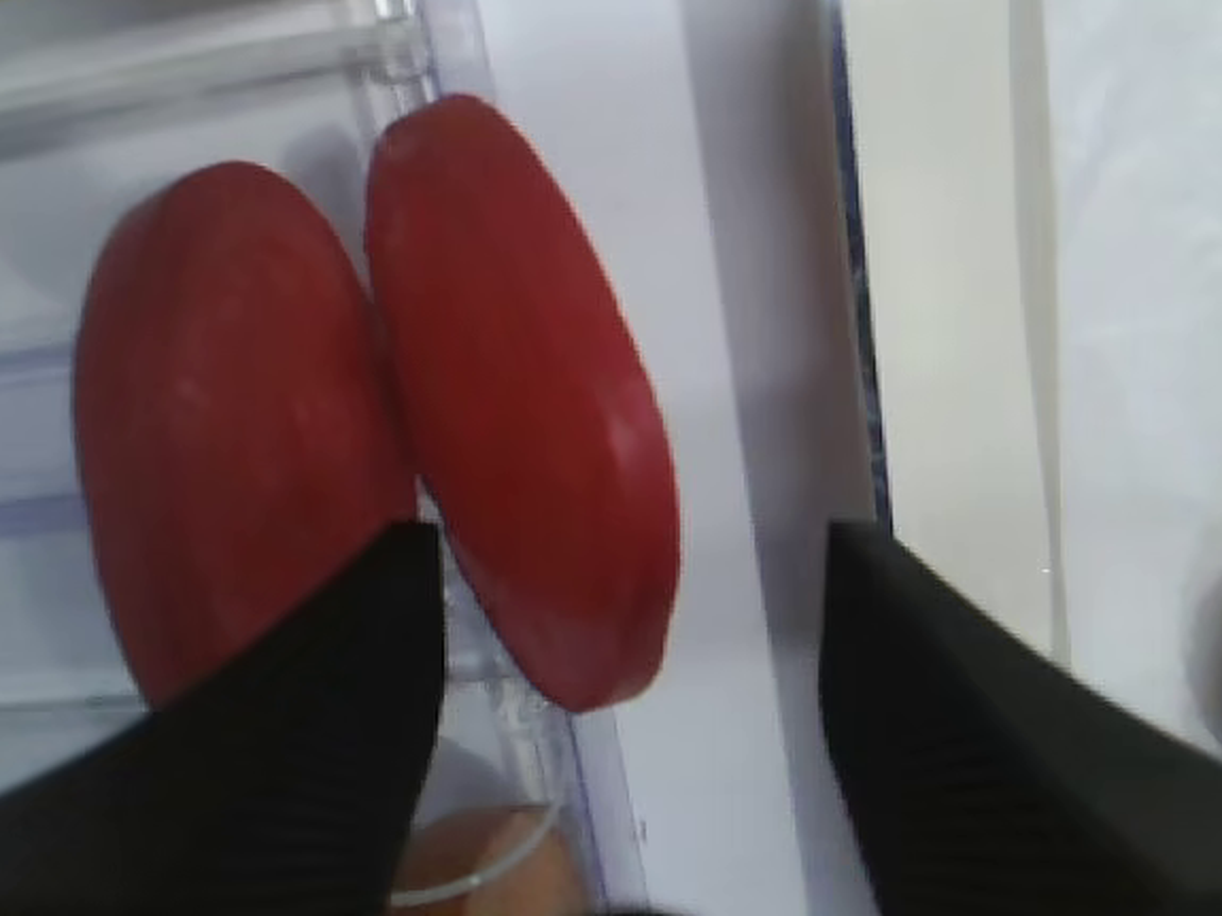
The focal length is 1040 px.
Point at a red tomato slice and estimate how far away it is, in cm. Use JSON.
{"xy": [532, 415], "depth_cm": 11.5}
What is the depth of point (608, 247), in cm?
18.1
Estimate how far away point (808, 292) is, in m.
0.181
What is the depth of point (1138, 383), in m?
0.178
